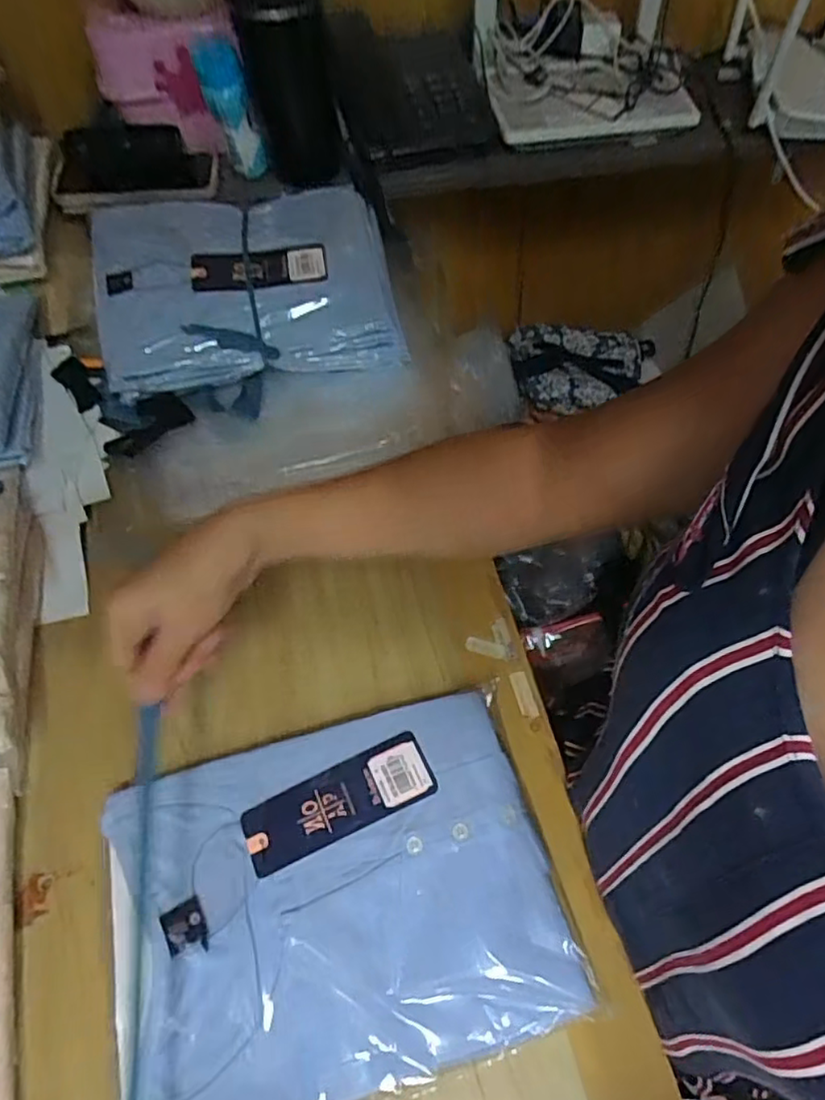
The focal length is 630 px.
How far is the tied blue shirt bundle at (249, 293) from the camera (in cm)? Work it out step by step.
Edge pixels: (95, 305), (392, 280)
Physical size: about 28.3 cm
Size in pixels = sqrt((392 - 95)^2 + (305 - 280)^2) = 298 px
Depth = focal length * physical size / size in pixels = 630 * 28.3 / 298 = 59.8 cm
